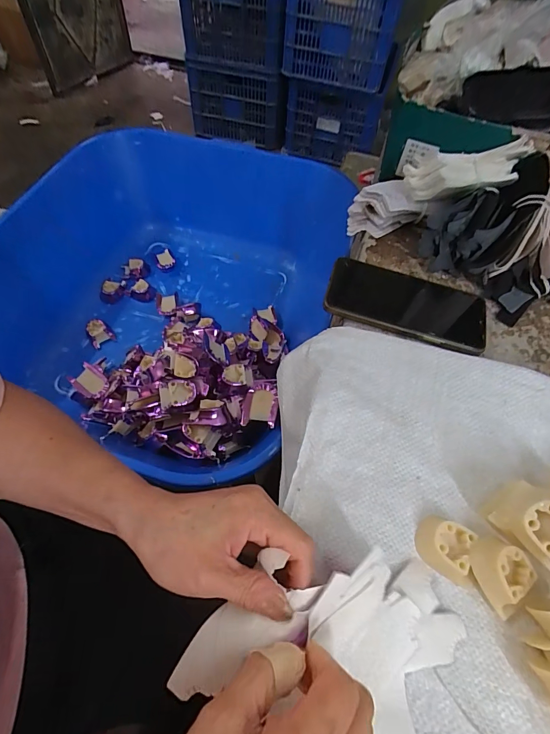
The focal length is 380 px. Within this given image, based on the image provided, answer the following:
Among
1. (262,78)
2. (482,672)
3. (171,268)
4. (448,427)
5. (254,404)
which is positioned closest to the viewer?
(482,672)

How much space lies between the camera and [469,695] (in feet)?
0.753

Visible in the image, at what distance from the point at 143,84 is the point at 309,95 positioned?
3.164ft

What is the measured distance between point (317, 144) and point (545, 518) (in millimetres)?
2004

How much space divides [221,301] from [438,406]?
0.487 meters

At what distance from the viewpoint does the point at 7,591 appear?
28.8 cm

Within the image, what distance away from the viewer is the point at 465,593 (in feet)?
0.859

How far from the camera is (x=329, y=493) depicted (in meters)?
0.289

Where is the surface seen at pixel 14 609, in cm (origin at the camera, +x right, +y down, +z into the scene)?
(-20.3, 19.0, 28.8)

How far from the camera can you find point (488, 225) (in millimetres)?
392

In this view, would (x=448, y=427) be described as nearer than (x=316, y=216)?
Yes

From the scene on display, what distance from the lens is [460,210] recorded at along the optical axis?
39.5 centimetres

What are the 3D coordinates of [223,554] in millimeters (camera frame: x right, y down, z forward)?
(-29, 106, 211)

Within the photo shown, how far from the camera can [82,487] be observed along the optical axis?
0.239 m

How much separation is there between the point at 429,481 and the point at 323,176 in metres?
0.564

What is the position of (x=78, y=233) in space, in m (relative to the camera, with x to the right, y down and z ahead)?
(-0.351, -0.236, 0.685)

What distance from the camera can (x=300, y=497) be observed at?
0.290 m

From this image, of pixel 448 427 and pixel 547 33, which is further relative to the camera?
pixel 547 33

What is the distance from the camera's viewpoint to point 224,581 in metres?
0.203

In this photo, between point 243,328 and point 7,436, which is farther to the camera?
point 243,328

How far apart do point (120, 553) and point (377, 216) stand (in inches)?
18.74

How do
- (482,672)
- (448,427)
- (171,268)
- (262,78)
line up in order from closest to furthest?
(482,672)
(448,427)
(171,268)
(262,78)

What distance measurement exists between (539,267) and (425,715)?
16.58 inches
